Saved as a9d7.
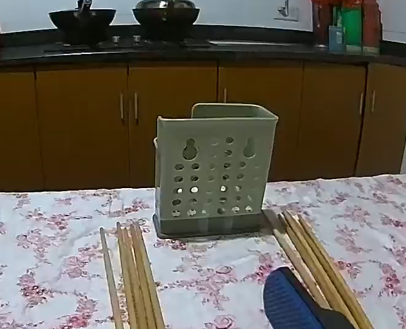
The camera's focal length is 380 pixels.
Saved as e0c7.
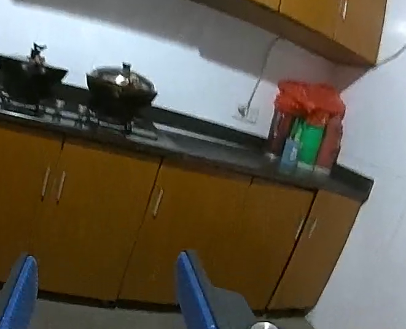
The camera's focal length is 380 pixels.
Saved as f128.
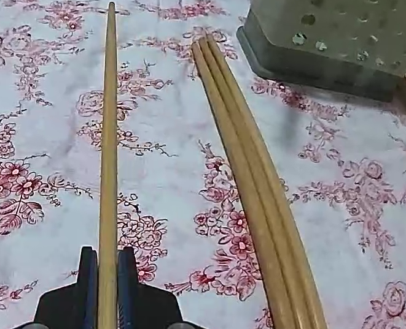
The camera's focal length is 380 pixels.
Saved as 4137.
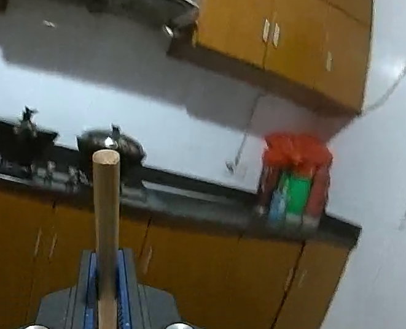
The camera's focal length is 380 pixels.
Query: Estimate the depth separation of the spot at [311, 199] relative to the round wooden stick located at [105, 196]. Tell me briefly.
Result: Around 211.1 cm, I think.
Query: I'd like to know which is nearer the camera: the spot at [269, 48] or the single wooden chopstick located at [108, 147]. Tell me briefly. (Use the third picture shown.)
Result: The single wooden chopstick located at [108, 147], it seems.
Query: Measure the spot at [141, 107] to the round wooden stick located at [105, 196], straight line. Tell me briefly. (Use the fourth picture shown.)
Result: ~194.2 cm
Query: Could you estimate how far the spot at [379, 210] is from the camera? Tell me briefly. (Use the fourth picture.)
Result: Around 188.2 cm.
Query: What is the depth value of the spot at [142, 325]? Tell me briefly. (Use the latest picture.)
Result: 8.5 cm.
